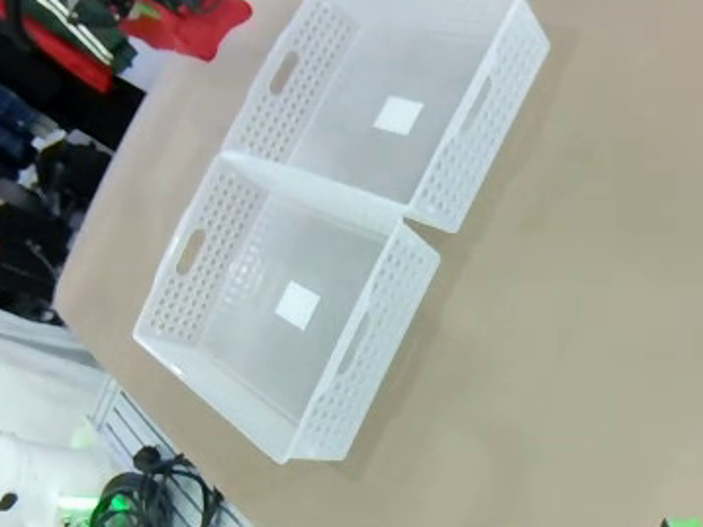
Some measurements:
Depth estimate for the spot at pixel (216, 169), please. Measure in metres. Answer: Close to 0.738 metres.
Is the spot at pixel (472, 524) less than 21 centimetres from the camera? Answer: No.
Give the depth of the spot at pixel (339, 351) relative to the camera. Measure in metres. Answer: Approximately 0.529 metres.
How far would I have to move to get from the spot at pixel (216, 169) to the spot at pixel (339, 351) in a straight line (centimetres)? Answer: Estimated: 29.8 centimetres.
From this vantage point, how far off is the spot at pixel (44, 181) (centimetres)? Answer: Maybe 338.4 centimetres.
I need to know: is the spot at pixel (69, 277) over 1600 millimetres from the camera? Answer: No.
